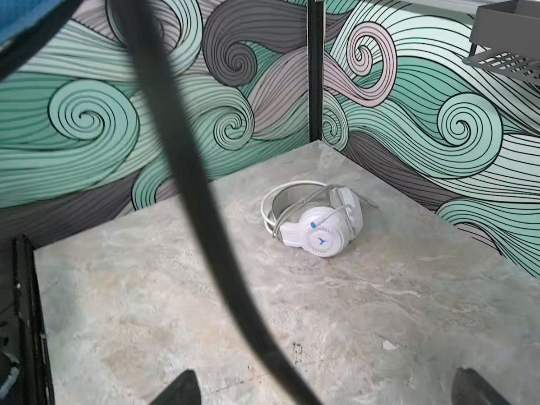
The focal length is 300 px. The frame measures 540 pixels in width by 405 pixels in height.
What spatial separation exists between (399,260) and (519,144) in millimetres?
286

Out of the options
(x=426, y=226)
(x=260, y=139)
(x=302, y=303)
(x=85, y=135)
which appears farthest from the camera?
(x=260, y=139)

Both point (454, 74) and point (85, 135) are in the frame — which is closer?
point (454, 74)

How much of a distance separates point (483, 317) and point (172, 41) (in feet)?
2.521

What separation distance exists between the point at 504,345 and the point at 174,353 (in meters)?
0.501

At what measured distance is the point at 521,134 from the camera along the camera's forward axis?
1.511ft

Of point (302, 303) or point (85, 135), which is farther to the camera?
point (85, 135)

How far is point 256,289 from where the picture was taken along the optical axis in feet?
1.790

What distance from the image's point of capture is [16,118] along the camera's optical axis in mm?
632

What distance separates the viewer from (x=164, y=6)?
65.0 cm

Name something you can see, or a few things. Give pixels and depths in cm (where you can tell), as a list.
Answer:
- white headphones [318, 222]: 52.9 cm
- black cord [237, 292]

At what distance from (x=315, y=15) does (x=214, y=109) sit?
34.1cm

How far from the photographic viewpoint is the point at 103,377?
0.468 metres

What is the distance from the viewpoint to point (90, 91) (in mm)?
662

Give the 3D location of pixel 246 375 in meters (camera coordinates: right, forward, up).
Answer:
(-0.029, 0.436, -0.229)

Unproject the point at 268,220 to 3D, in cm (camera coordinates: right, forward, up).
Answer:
(0.3, 61.1, -3.5)

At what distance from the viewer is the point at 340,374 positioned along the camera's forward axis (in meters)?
0.415

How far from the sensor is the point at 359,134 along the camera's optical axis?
0.814m
